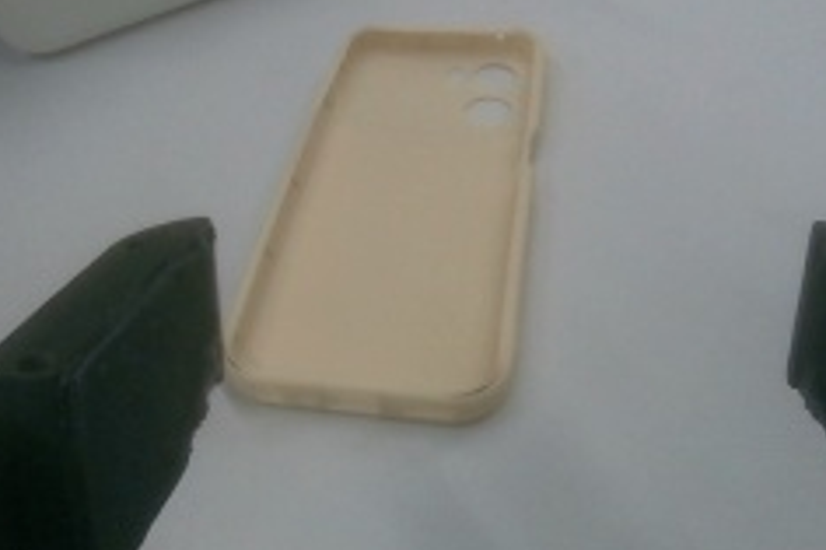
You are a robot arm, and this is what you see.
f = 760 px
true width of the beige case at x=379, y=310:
8cm.
